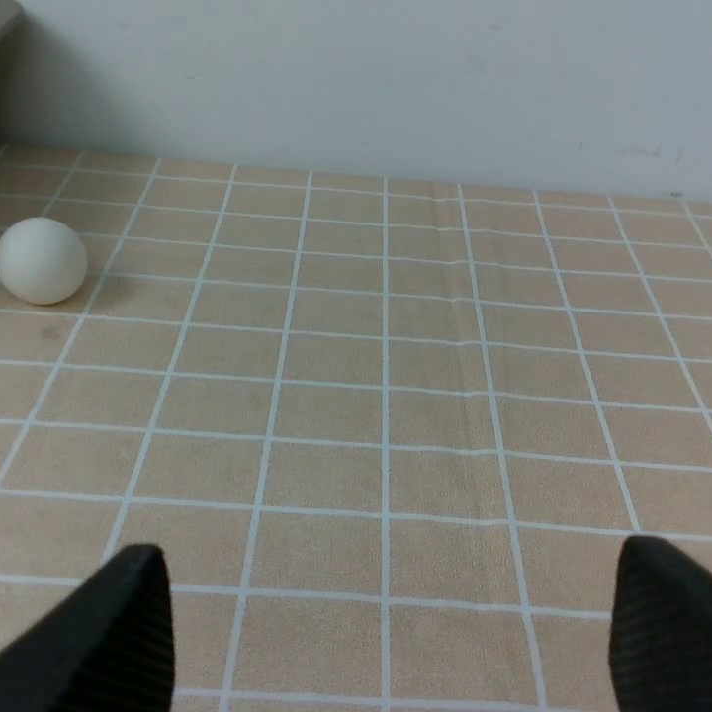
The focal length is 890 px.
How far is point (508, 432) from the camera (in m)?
0.379
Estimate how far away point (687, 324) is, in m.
0.460
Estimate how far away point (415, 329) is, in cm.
43.7
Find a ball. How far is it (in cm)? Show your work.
Location: (40, 258)
Endpoints: (41, 218), (41, 304)
Size in pixels = 304 - 218 = 86 px
Physical size ≈ 4.0 cm
Distance = focal length × physical size / size in pixels = 890 × 4.0 / 86 = 41.4 cm
